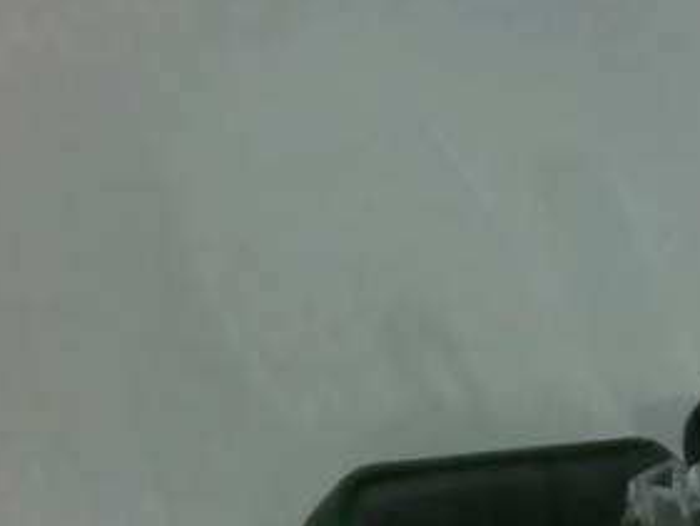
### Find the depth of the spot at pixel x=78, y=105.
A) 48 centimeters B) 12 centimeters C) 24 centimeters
C

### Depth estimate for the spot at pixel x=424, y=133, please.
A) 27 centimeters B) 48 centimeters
A

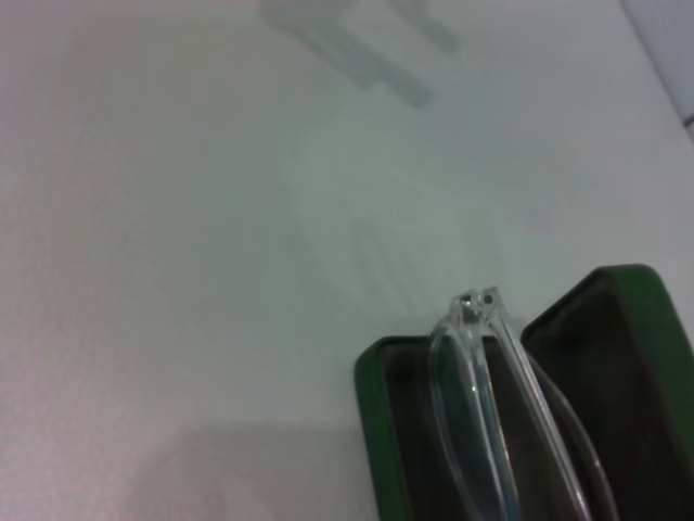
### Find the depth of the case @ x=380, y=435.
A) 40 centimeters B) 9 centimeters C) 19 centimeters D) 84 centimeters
C

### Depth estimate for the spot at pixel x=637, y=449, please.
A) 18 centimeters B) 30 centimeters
A

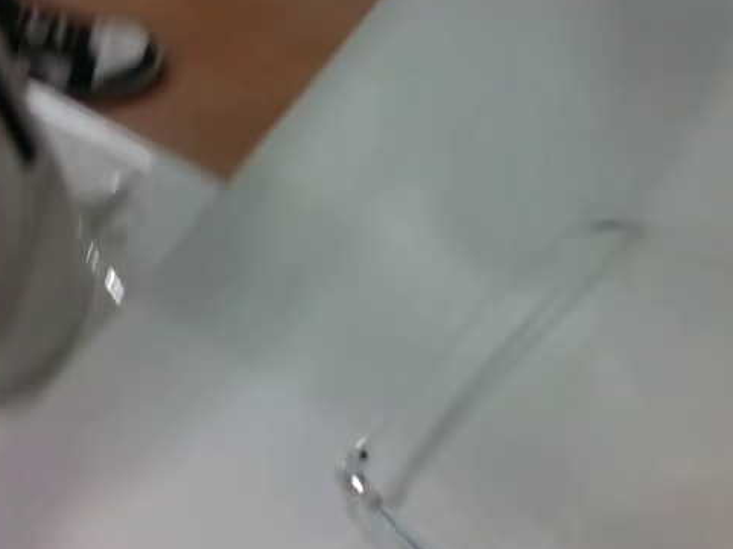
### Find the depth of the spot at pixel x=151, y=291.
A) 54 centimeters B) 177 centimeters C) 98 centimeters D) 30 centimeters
D

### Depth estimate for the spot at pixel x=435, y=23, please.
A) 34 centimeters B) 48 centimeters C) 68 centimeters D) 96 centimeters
A

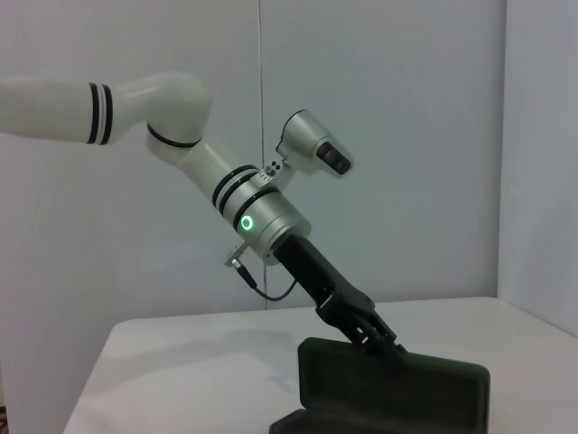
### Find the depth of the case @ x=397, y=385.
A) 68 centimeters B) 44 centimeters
B

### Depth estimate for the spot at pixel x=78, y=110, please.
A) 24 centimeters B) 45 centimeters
B

